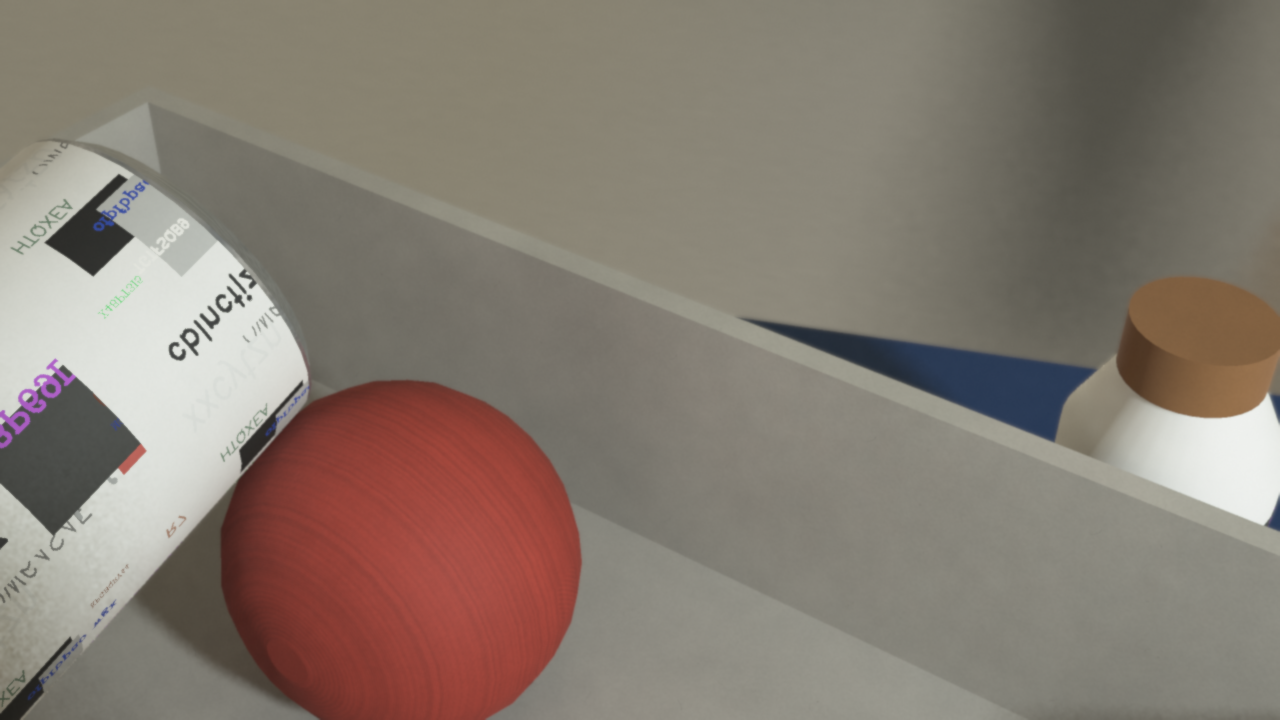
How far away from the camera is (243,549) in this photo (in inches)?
12.81

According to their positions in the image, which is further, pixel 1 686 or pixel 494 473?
pixel 494 473

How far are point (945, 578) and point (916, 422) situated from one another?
0.133ft

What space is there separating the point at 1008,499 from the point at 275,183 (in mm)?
203

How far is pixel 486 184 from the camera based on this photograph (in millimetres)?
1767

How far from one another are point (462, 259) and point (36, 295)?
0.420 feet

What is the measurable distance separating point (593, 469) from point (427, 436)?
90 mm

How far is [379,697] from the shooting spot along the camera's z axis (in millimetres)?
321

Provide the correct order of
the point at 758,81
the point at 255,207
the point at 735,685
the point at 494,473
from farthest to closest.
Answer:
the point at 758,81
the point at 255,207
the point at 735,685
the point at 494,473

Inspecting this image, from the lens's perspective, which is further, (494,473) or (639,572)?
(639,572)

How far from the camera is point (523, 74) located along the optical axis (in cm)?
196.5

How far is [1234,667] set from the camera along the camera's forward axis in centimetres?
32.6

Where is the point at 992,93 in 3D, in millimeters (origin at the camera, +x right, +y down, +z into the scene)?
(418, -316, 1948)

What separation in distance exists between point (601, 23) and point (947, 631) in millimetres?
1781

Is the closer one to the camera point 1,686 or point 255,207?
point 1,686

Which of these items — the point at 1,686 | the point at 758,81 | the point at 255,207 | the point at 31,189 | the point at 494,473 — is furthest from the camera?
the point at 758,81

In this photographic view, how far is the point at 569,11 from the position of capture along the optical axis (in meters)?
2.102

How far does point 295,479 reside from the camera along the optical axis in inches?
12.65

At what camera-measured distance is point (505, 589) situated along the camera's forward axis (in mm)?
320

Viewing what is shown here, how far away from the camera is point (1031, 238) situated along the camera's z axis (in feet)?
5.583

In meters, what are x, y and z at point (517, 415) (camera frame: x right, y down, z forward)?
(-0.031, 0.014, 0.414)

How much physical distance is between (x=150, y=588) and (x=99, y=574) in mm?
109

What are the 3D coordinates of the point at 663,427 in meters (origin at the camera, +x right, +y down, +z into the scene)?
(0.006, 0.016, 0.386)
